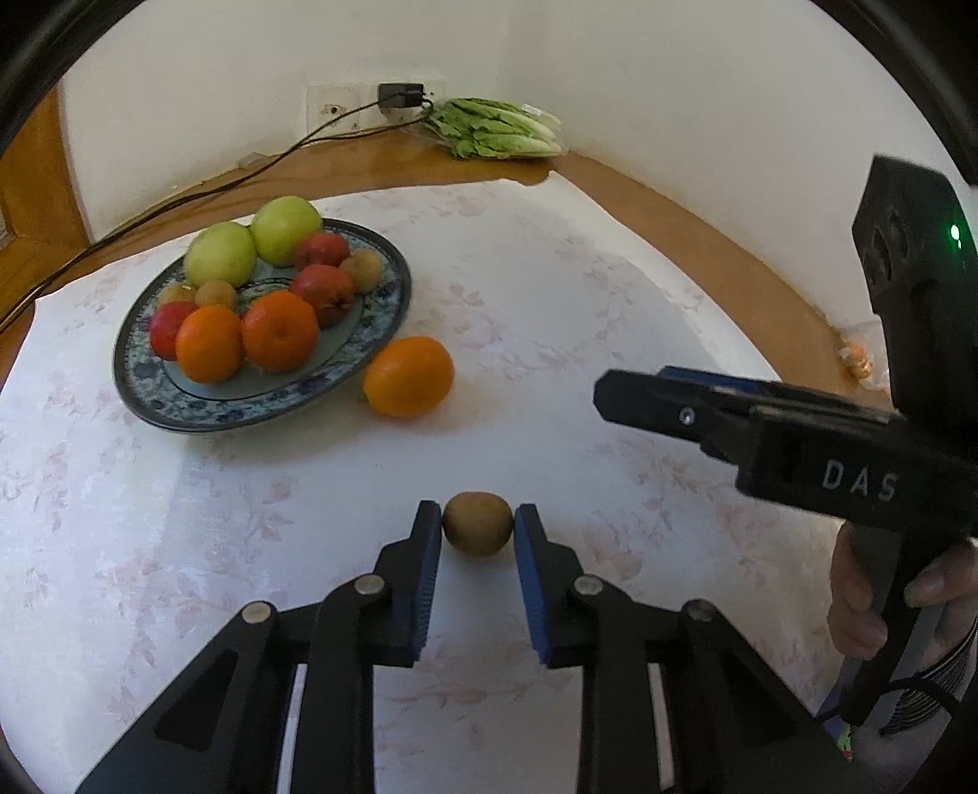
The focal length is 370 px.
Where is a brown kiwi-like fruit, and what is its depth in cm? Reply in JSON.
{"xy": [477, 519], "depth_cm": 11.4}
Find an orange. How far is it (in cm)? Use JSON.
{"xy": [412, 373], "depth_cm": 14.2}
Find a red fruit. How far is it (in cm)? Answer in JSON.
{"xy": [324, 249], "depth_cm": 17.5}
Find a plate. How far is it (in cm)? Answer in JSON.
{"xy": [154, 389], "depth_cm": 13.1}
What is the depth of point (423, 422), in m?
0.160
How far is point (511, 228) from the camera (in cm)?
27.5
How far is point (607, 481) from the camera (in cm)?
16.0
